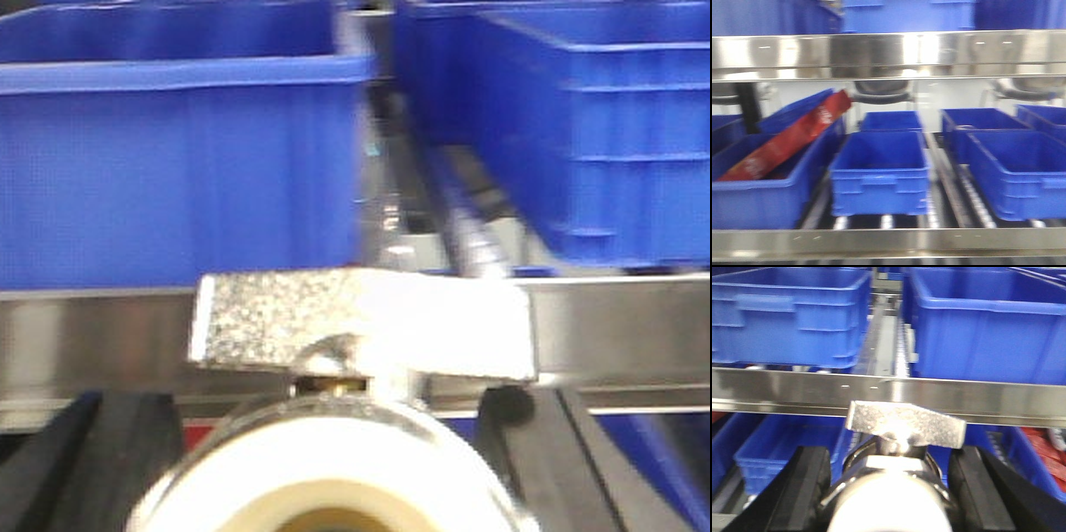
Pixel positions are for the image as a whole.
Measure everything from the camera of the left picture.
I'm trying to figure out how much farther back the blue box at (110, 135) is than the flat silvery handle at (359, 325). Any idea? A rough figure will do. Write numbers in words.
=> forty-one centimetres
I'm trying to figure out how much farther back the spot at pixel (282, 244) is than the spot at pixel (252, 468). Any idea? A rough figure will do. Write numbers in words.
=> forty-eight centimetres
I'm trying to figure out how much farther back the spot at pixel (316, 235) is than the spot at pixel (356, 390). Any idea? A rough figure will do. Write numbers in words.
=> forty-six centimetres
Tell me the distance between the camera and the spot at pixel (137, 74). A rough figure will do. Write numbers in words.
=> fifty-one centimetres
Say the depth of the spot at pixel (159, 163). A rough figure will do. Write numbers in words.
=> fifty-four centimetres
